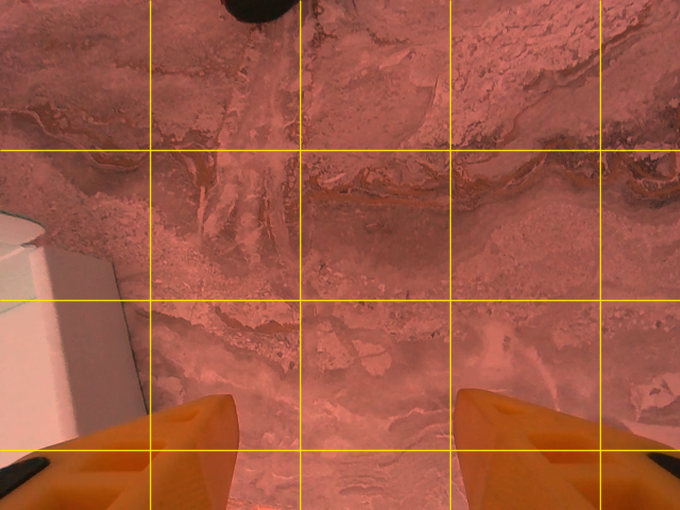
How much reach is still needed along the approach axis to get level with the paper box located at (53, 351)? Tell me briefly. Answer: Around 5.1 cm forward.
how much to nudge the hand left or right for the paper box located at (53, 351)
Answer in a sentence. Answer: My estimate is 10.5 cm left.
